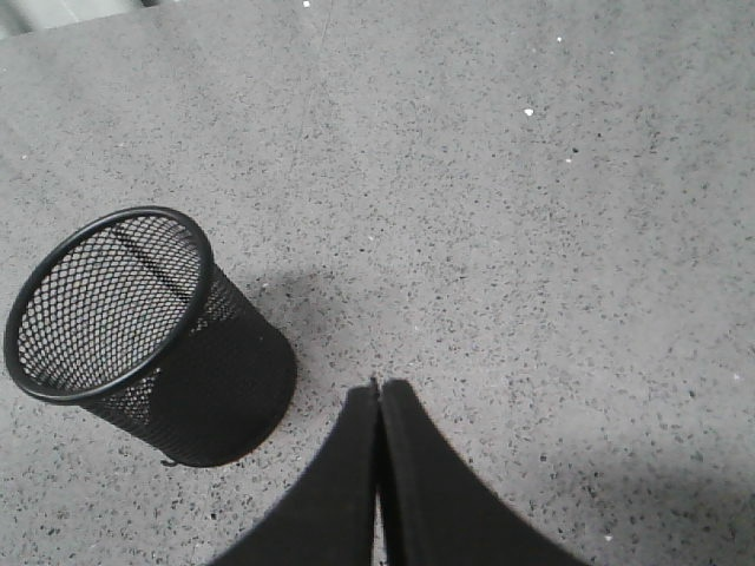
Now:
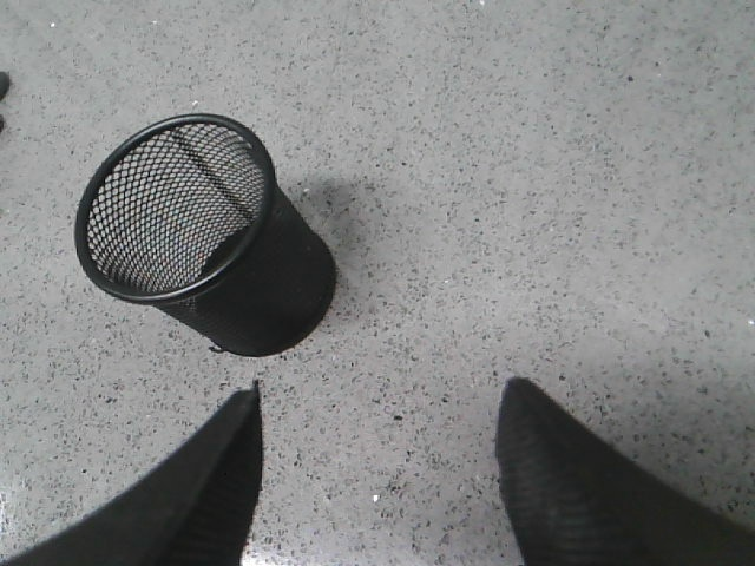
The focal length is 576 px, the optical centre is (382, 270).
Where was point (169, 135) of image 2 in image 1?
[110, 231]
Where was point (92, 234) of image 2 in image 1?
[24, 337]
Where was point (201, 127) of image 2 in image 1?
[142, 221]
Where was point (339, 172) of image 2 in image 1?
[297, 264]
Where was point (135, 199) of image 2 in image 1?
[75, 303]
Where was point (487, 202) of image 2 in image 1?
[448, 279]
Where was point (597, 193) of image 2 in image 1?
[556, 260]
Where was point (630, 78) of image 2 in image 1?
[575, 150]
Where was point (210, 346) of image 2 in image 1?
[162, 459]
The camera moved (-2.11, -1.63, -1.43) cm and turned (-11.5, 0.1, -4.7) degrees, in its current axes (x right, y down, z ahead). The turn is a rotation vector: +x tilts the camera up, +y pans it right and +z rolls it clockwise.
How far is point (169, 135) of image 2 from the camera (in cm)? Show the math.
In image 1: (110, 231)
Lens distortion: small
Without the rotation = (110, 231) rotated by (11.5, -0.1, 4.7) degrees = (107, 88)
Shift in x = 107 - 169 = -62 px
Pixels from centre = 107 - 382 = -275 px
Depth = (focal length * move right - pixels from centre * move ahead) / shift = (576 * (-2.11) - (-275) * (-1.43)) / (-62) = (-1215.36 - 393.25) / (-62) = -1608.61 / (-62) = 25.9 cm
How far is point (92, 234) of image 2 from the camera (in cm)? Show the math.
In image 1: (24, 337)
Lens distortion: small
Without the rotation = (24, 337) rotated by (11.5, -0.1, 4.7) degrees = (22, 191)
Shift in x = 22 - 92 = -70 px
Pixels from centre = 22 - 382 = -360 px
Depth = (focal length * move right - pixels from centre * move ahead) / shift = (576 * (-2.11) - (-360) * (-1.43)) / (-70) = (-1215.36 - 514.8) / (-70) = -1730.16 / (-70) = 24.7 cm
